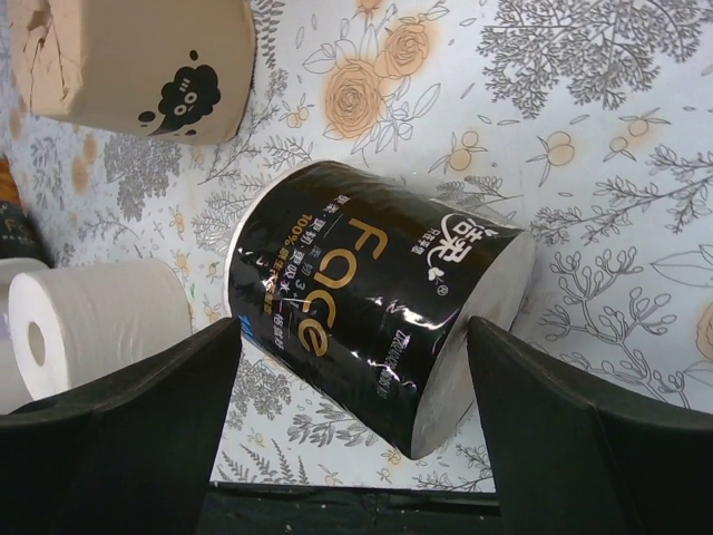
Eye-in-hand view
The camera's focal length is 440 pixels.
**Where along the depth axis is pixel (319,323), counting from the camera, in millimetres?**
about 152 millimetres

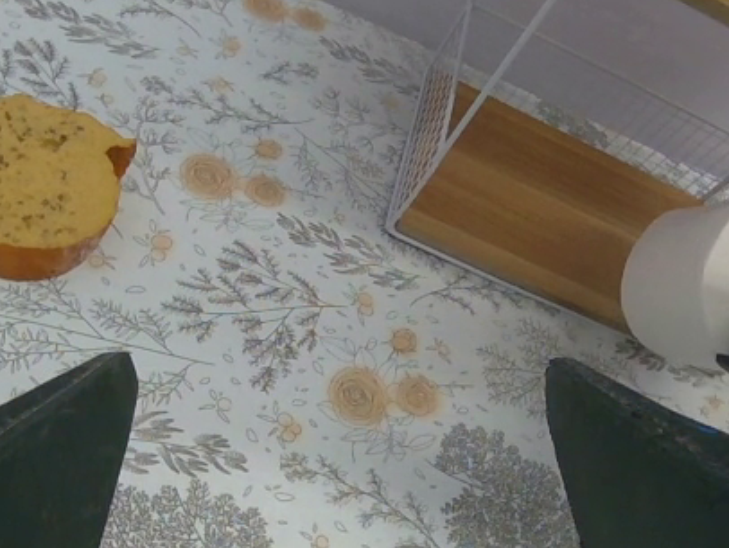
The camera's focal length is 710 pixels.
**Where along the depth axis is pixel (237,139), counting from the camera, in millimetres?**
about 511 millimetres

